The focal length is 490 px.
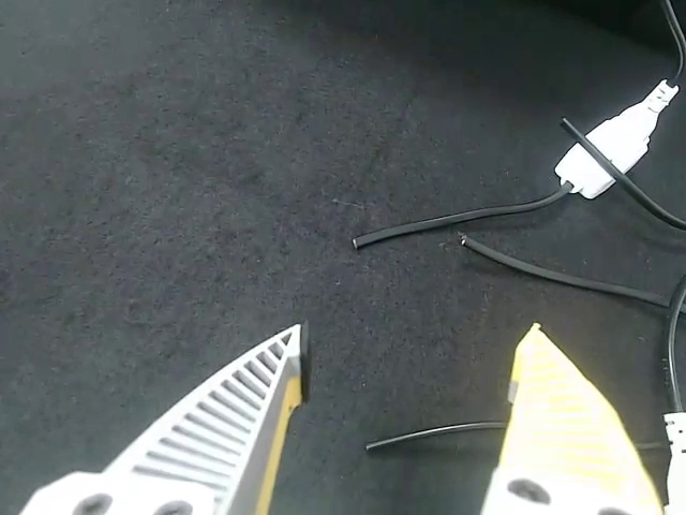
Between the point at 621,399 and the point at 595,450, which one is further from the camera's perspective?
the point at 621,399

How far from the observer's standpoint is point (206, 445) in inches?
3.43

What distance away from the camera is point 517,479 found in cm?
7.5

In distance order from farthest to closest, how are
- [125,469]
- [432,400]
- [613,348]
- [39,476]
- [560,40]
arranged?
[560,40] → [613,348] → [432,400] → [39,476] → [125,469]

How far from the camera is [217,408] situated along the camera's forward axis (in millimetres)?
96

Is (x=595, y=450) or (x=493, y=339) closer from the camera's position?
(x=595, y=450)

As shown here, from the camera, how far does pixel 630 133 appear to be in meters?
0.266

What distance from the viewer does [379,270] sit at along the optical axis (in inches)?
9.21

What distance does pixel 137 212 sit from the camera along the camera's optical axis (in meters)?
0.231

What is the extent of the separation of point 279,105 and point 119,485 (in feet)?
0.773

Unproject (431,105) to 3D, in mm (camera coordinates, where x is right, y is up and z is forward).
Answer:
(60, 88, 295)

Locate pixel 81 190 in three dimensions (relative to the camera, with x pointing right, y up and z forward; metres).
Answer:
(-0.118, 0.029, 0.233)

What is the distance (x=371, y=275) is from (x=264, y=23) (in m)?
0.185

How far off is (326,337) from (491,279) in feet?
0.291

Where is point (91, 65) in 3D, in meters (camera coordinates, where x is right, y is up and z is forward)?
(-0.133, 0.103, 0.272)

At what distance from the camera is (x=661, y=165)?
0.298m

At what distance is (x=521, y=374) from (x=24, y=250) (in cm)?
20.7

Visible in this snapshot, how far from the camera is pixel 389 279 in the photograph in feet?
0.763

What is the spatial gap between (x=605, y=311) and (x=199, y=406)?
0.216 meters

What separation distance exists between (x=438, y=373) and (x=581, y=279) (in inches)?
3.72

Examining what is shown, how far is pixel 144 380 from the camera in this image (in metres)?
0.195

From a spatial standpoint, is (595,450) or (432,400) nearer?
(595,450)

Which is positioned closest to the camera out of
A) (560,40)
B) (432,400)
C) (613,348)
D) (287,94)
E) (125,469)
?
(125,469)
